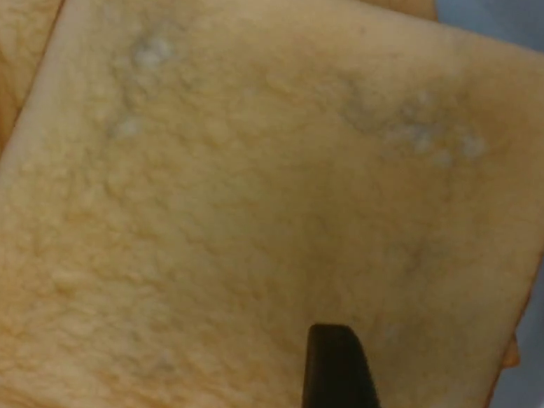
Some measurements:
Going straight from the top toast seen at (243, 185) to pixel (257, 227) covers 0.01 m.
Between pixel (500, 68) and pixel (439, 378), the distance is 0.07 m.
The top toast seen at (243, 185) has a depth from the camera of 0.14 m.
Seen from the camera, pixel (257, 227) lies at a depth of 0.14 m.
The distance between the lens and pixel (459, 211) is 0.14 m.
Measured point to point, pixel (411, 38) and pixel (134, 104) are 0.06 m apart.
